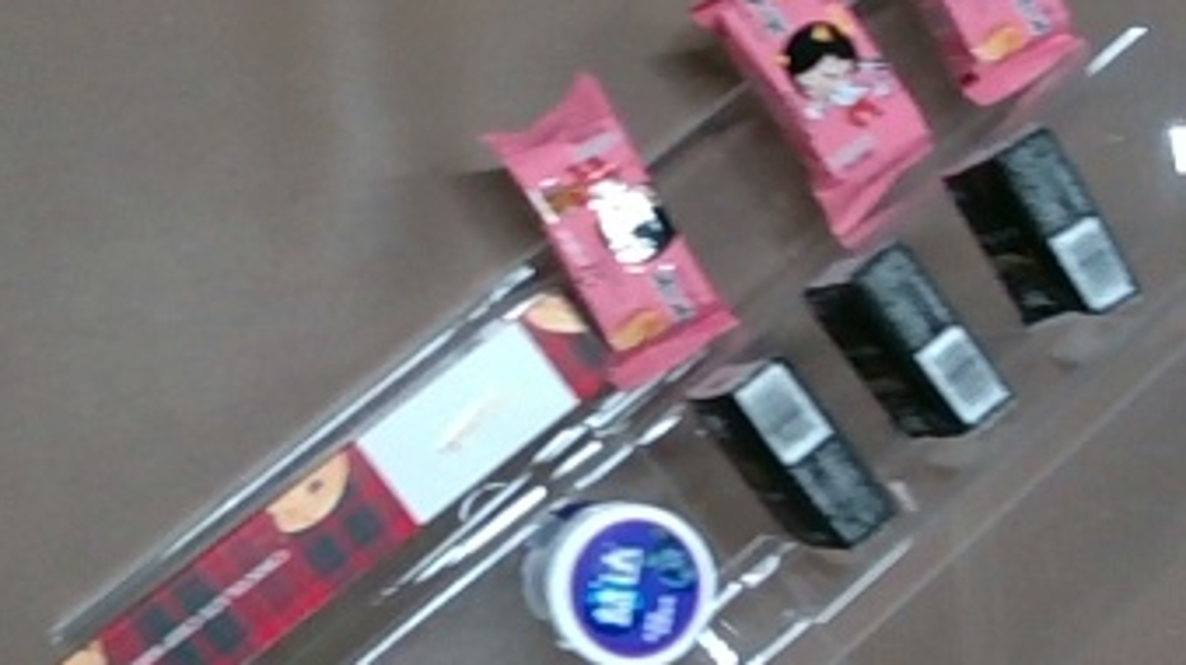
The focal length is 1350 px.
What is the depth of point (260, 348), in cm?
59.7
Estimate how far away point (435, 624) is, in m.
0.597
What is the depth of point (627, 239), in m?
0.554
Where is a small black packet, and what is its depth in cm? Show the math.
Position in the image: (1026, 204)
Opposite edges: (997, 153), (1085, 309)
Span in the image = √((1085 - 997)² + (309 - 153)²) = 179 px
True span ≈ 6.7 cm
Depth = focal length · true span / span in the image = 1350 · 6.7 / 179 = 50.5 cm
